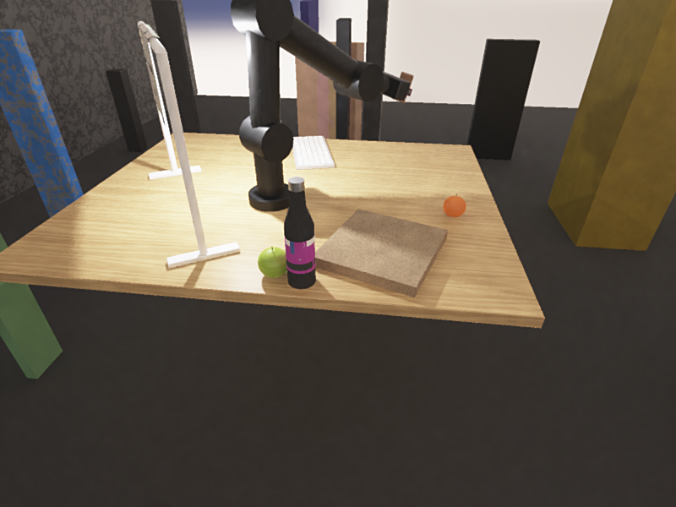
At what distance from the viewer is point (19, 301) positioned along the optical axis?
57.91 inches

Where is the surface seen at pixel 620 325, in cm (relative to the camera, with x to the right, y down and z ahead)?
(126.6, 32.4, 184.1)

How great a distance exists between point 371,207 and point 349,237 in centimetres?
22.0

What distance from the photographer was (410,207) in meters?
1.159

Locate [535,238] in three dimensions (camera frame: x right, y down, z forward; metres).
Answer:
(1.177, -0.088, 2.453)

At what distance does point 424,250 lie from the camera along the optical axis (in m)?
0.927

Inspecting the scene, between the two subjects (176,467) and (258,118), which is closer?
(258,118)

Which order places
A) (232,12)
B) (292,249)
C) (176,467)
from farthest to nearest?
(176,467), (232,12), (292,249)

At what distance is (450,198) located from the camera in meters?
1.088

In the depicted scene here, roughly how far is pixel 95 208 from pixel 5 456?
2.936ft

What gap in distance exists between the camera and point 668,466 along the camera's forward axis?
1310 millimetres

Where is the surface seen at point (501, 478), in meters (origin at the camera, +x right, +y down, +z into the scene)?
(0.508, 0.699, 1.276)

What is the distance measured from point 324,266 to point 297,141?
81.6cm

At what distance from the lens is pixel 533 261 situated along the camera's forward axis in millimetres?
2255

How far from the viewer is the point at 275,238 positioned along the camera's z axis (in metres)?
1.018

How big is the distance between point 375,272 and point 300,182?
0.251 meters

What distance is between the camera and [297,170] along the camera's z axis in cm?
137.8

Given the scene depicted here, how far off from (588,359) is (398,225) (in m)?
1.201

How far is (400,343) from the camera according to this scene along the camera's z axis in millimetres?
1745

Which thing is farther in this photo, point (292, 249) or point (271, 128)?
point (271, 128)

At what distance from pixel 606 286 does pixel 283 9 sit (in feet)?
6.585

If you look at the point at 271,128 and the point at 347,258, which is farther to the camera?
the point at 271,128

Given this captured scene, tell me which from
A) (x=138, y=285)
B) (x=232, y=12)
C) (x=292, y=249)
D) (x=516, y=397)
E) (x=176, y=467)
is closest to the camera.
(x=292, y=249)
